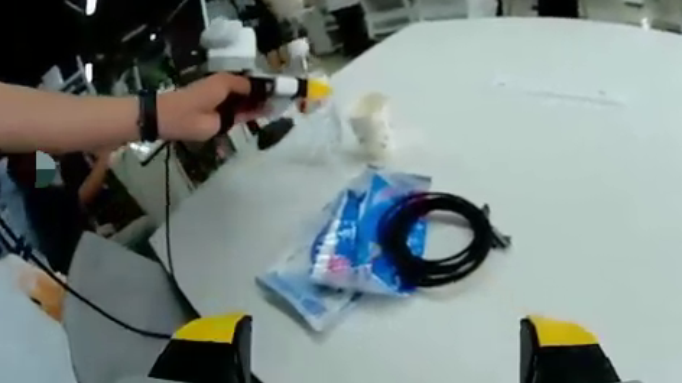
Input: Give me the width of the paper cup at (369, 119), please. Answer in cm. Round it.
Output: around 5 cm
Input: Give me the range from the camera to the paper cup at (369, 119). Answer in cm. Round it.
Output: around 41 cm
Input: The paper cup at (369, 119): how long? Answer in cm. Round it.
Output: around 10 cm
